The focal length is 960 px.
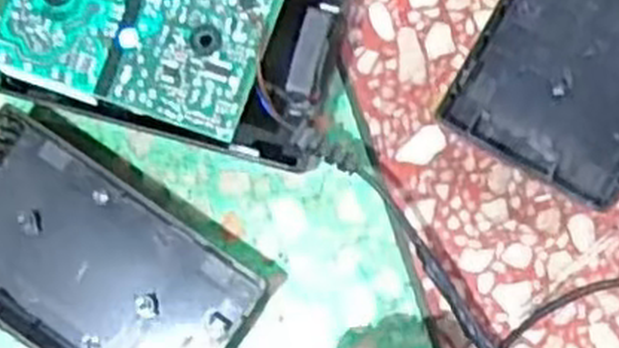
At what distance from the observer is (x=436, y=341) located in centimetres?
44.3

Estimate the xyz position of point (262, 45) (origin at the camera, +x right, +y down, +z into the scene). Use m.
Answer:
(-0.020, -0.055, 0.418)

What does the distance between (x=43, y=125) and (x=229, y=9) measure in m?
0.111

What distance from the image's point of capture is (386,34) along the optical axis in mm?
462

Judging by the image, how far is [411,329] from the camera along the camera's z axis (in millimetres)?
445

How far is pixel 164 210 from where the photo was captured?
1.513ft

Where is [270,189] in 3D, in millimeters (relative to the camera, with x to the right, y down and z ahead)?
(-19, 8, 461)

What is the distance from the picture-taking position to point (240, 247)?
458 millimetres

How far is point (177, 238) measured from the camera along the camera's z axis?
1.508 ft

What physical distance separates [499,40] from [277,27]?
4.14 inches

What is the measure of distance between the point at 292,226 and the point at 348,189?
0.032 m

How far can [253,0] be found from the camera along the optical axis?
42.2 centimetres

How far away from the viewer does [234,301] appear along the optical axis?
17.84 inches

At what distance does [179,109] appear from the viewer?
417 mm

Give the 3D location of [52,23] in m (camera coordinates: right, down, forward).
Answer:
(-0.112, -0.066, 0.432)

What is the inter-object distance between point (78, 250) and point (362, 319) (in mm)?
141

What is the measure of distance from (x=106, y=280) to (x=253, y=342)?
3.02 inches

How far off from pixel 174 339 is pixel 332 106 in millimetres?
134
